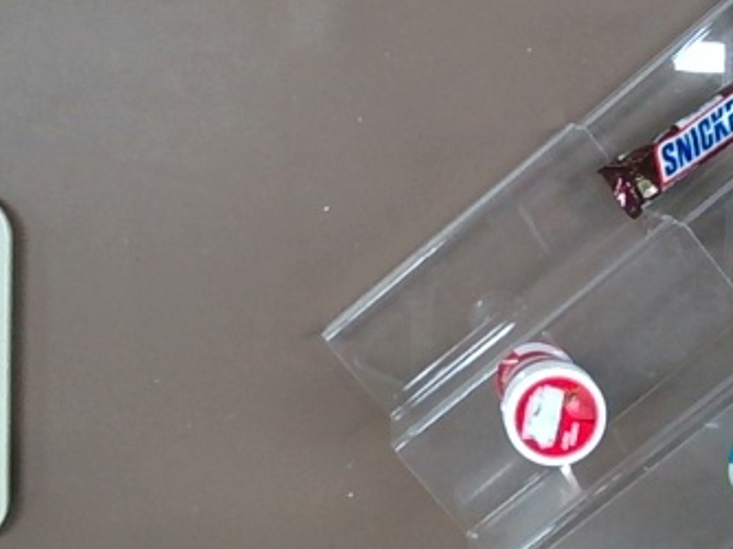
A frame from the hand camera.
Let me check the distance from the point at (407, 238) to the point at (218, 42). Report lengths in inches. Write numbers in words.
Seven inches.

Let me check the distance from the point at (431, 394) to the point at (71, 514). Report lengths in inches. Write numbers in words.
Eleven inches.

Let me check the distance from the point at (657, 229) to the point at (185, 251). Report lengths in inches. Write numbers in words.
Thirteen inches.

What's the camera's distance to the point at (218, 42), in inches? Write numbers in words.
Twenty-three inches.

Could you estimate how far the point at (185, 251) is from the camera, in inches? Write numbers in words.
Twenty-four inches.

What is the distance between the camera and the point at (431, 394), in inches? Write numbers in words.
Twenty-three inches.

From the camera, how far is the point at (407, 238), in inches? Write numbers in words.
Twenty-three inches.

